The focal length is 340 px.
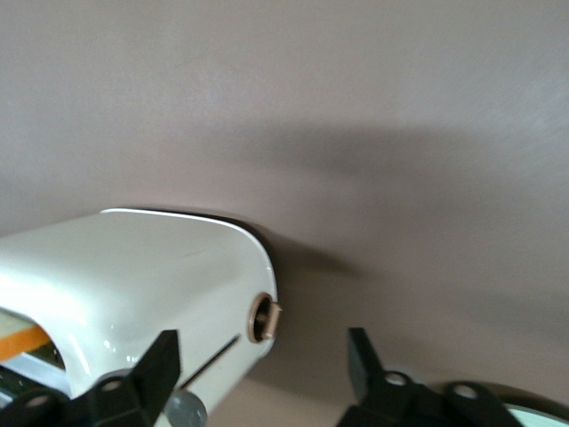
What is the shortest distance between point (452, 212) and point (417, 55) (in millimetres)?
110

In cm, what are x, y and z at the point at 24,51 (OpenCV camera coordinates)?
(-30.6, -18.9, 39.4)

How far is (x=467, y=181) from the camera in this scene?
23.1 centimetres

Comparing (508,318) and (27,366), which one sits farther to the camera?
(508,318)

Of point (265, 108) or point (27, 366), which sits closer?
point (27, 366)

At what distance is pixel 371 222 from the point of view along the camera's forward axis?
264 millimetres

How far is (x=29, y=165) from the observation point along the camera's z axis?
43.2 centimetres

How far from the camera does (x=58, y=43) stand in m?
0.368

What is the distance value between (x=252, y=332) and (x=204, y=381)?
0.186 ft

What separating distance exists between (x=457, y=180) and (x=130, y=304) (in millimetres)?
220

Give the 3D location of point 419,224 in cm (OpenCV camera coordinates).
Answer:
(9.5, 0.8, 25.0)

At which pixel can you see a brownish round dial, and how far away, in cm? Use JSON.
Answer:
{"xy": [265, 318], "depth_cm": 27.2}

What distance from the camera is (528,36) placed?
0.665 feet

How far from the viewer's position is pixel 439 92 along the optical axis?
228 mm

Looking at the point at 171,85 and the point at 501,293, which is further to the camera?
the point at 171,85

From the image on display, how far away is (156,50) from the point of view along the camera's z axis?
0.316 meters

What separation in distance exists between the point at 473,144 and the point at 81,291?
25.5 cm

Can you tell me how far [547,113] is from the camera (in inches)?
8.11

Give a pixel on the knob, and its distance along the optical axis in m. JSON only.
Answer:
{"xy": [186, 411], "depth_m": 0.172}
